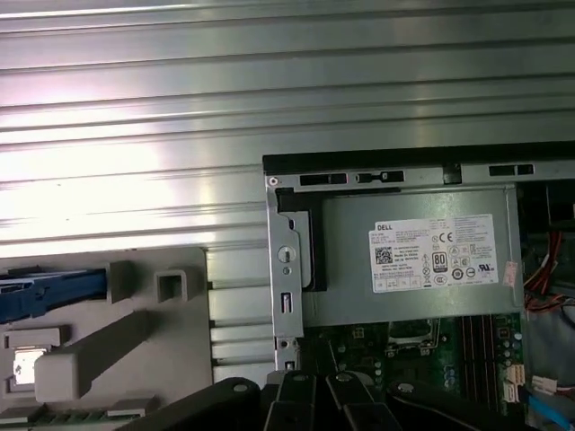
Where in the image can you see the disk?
(53, 287)

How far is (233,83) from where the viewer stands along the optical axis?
378 millimetres

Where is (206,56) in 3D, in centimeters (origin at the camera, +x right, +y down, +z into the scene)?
(-8.7, -17.6, 37.9)

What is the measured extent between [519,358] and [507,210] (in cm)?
22.3

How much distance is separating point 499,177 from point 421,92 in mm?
208

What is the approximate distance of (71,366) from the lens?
221mm

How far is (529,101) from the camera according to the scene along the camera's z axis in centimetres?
38.5

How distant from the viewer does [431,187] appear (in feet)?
0.695

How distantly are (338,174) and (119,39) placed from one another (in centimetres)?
31.9

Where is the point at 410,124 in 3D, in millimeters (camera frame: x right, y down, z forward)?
(132, -103, 381)

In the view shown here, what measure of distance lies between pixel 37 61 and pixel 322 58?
304mm

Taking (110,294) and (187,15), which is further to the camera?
(187,15)

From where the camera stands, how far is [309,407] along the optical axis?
93 millimetres

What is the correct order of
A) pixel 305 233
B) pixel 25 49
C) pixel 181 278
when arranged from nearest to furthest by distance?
pixel 305 233, pixel 181 278, pixel 25 49

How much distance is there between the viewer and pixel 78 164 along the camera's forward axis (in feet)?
1.220

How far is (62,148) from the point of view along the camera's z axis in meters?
0.372

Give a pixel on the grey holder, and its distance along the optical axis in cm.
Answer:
(152, 358), 35.9 cm

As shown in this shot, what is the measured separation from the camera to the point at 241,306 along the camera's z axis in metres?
0.369

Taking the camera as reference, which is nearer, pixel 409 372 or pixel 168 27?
pixel 409 372
